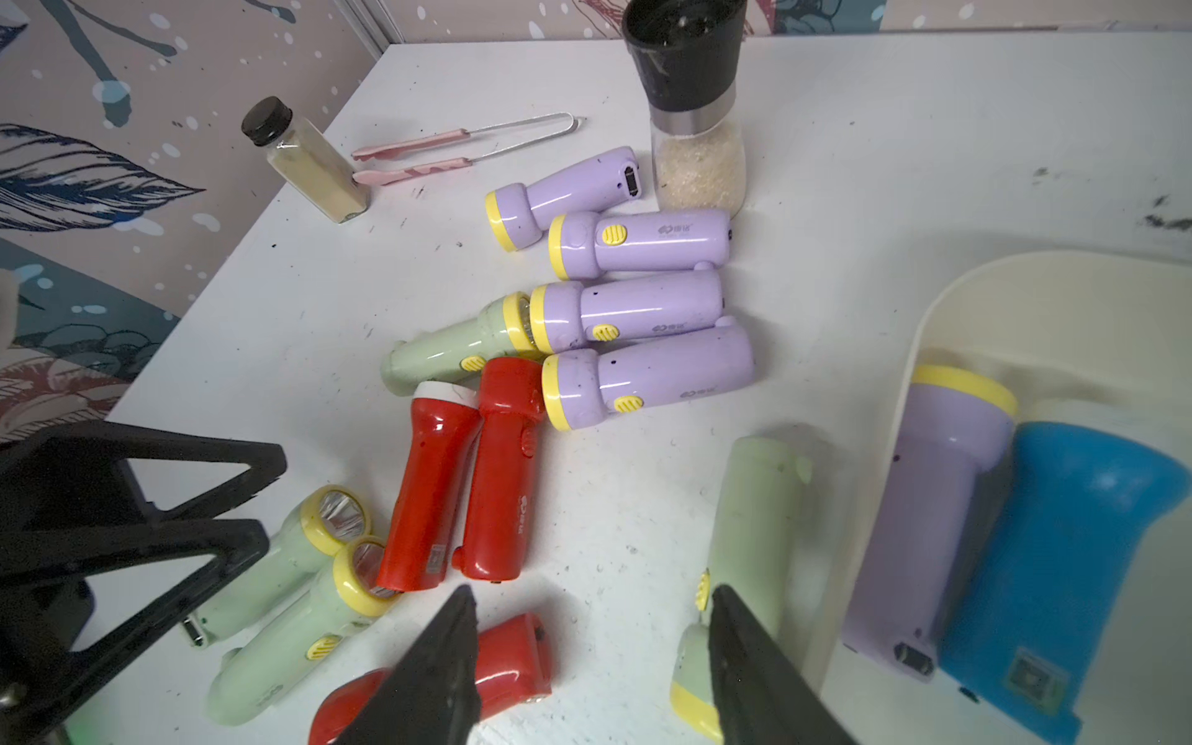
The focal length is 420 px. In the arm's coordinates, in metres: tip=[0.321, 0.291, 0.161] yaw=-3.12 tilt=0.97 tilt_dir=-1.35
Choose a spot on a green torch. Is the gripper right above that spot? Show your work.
Green torch: pixel (755, 516)
Where the gripper would land: (672, 603)
Error right in the image ~ 0.046 m
Error up in the image ~ 0.034 m
Image right, in the arm's axes = (cos(yaw), sin(yaw)) = (cos(-3.12), sin(-3.12)) = (-1.000, -0.022)
Image up, in the arm's axes = (-sin(yaw), cos(yaw)) = (0.022, -1.000)
Move = error right * image right + error up * image up = 0.046 * (-1.000, -0.022) + 0.034 * (0.022, -1.000) = (-0.045, -0.035) m
Goal = tip + move = (0.321, 0.291) + (-0.045, -0.035) = (0.276, 0.256) m
Length of the move = sqrt((-0.045)**2 + (-0.035)**2) = 0.057 m
Lined up (within 0.02 m)? 0.057 >= 0.02, so no
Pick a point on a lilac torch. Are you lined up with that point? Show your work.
Lilac torch: pixel (935, 503)
Where the gripper would land: (672, 603)
Error right in the image ~ 0.118 m
Error up in the image ~ 0.035 m
Image right, in the arm's axes = (cos(yaw), sin(yaw)) = (cos(-3.12), sin(-3.12)) = (-1.000, -0.022)
Image up, in the arm's axes = (-sin(yaw), cos(yaw)) = (0.022, -1.000)
Move = error right * image right + error up * image up = 0.118 * (-1.000, -0.022) + 0.035 * (0.022, -1.000) = (-0.117, -0.038) m
Goal = tip + move = (0.321, 0.291) + (-0.117, -0.038) = (0.204, 0.253) m
Length of the move = sqrt((-0.117)**2 + (-0.038)**2) = 0.123 m
Lined up (within 0.02 m)? 0.123 >= 0.02, so no
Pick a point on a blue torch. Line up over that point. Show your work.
Blue torch: pixel (1057, 568)
Where the gripper would land: (672, 603)
Error right in the image ~ 0.150 m
Error up in the image ~ 0.013 m
Image right, in the arm's axes = (cos(yaw), sin(yaw)) = (cos(-3.12), sin(-3.12)) = (-1.000, -0.022)
Image up, in the arm's axes = (-sin(yaw), cos(yaw)) = (0.022, -1.000)
Move = error right * image right + error up * image up = 0.150 * (-1.000, -0.022) + 0.013 * (0.022, -1.000) = (-0.150, -0.016) m
Goal = tip + move = (0.321, 0.291) + (-0.150, -0.016) = (0.171, 0.275) m
Length of the move = sqrt((-0.150)**2 + (-0.016)**2) = 0.151 m
Lined up before the move (within 0.02 m)? 0.151 >= 0.02, so no
